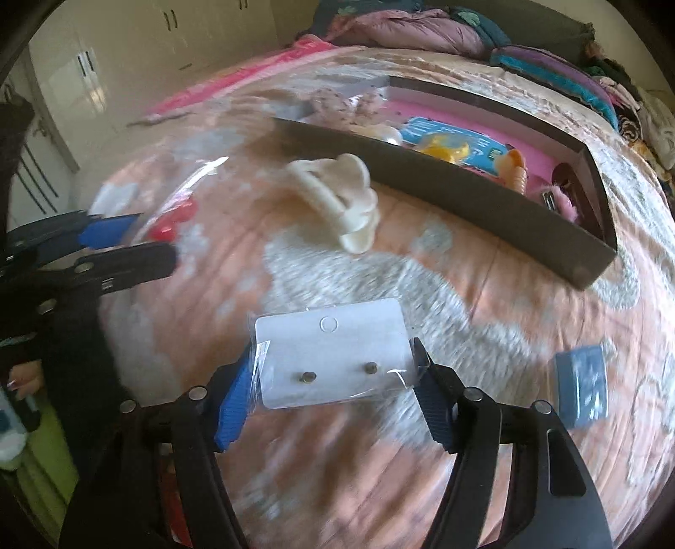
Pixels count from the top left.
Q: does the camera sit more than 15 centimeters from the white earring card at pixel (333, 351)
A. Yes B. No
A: B
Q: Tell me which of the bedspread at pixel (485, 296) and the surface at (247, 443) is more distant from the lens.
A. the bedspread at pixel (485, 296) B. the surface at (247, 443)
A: A
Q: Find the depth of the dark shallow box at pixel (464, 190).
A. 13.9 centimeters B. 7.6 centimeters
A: A
